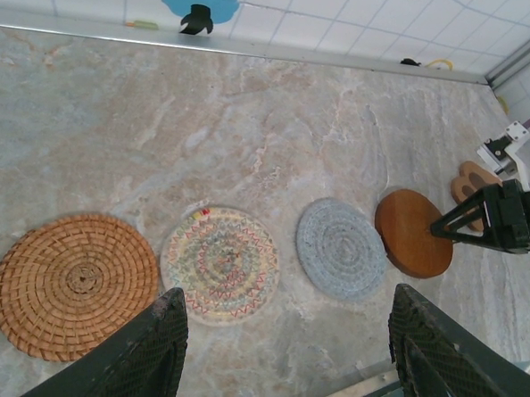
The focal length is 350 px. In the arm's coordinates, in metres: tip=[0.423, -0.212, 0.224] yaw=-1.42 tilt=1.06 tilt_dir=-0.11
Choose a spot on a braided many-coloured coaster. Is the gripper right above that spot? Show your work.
Braided many-coloured coaster: pixel (220, 261)
Where the gripper would land: (169, 356)
Gap right in the picture ≈ 0.031 m
Gap up in the picture ≈ 0.076 m
Picture right, in the arm's axes = (cos(yaw), sin(yaw)) = (cos(-1.42), sin(-1.42)) = (0.150, -0.989)
Picture up, in the arm's axes = (-sin(yaw), cos(yaw)) = (0.989, 0.150)
Move = gap right × picture right + gap up × picture up = 0.031 × (0.150, -0.989) + 0.076 × (0.989, 0.150) = (0.080, -0.019) m
New position = tip + move = (0.423, -0.212) + (0.080, -0.019) = (0.503, -0.231) m
Length of the move = √(0.080² + (-0.019)²) = 0.082 m
Lined up (within 0.02 m)? 0.082 ≥ 0.02, so no
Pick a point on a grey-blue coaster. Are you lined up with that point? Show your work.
Grey-blue coaster: pixel (341, 248)
Where the gripper would land: (169, 356)
Gap right in the picture ≈ 0.157 m
Gap up in the picture ≈ 0.107 m
Picture right, in the arm's axes = (cos(yaw), sin(yaw)) = (cos(-1.42), sin(-1.42)) = (0.150, -0.989)
Picture up, in the arm's axes = (-sin(yaw), cos(yaw)) = (0.989, 0.150)
Move = gap right × picture right + gap up × picture up = 0.157 × (0.150, -0.989) + 0.107 × (0.989, 0.150) = (0.129, -0.139) m
New position = tip + move = (0.423, -0.212) + (0.129, -0.139) = (0.552, -0.351) m
Length of the move = √(0.129² + (-0.139)²) = 0.190 m
Lined up (within 0.02 m)? 0.190 ≥ 0.02, so no
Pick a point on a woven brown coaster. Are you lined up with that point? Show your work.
Woven brown coaster: pixel (74, 283)
Where the gripper would land: (169, 356)
Gap right in the picture ≈ -0.077 m
Gap up in the picture ≈ 0.046 m
Picture right, in the arm's axes = (cos(yaw), sin(yaw)) = (cos(-1.42), sin(-1.42)) = (0.150, -0.989)
Picture up, in the arm's axes = (-sin(yaw), cos(yaw)) = (0.989, 0.150)
Move = gap right × picture right + gap up × picture up = -0.077 × (0.150, -0.989) + 0.046 × (0.989, 0.150) = (0.034, 0.083) m
New position = tip + move = (0.423, -0.212) + (0.034, 0.083) = (0.457, -0.129) m
Length of the move = √(0.034² + 0.083²) = 0.090 m
Lined up (within 0.02 m)? 0.090 ≥ 0.02, so no
